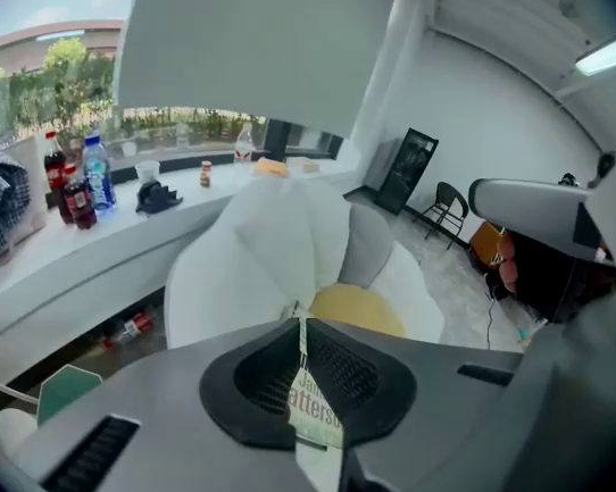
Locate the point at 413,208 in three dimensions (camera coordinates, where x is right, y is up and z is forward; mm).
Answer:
(1582, 543, 2320)

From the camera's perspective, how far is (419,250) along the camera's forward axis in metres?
1.617

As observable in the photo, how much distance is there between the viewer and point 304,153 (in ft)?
4.120

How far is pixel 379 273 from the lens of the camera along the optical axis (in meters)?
0.666

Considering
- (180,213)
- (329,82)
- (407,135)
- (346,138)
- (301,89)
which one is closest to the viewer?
(180,213)

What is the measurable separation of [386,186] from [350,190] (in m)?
0.517

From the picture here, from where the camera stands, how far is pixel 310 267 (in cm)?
51.1

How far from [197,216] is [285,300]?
36.7 cm

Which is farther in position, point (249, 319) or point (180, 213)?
point (180, 213)

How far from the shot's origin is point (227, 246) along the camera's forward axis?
31.1 cm

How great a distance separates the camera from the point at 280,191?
16.79 inches

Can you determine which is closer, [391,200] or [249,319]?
[249,319]

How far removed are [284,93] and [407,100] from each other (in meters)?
2.115

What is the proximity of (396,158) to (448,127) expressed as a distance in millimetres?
919

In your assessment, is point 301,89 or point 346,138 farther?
point 346,138

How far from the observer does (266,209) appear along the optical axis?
383 millimetres

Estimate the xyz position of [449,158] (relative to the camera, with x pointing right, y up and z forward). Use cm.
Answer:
(190.6, 113.1, 175.6)

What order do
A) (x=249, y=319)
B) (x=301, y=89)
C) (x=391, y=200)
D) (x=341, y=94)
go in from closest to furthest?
(x=249, y=319) → (x=301, y=89) → (x=341, y=94) → (x=391, y=200)

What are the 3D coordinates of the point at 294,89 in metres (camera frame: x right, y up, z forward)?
(-0.059, 0.776, 0.655)

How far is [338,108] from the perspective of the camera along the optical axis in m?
1.021

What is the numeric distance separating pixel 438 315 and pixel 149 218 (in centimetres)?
100.5

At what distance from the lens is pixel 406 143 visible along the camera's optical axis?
1673mm

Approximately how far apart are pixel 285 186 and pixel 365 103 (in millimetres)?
1537
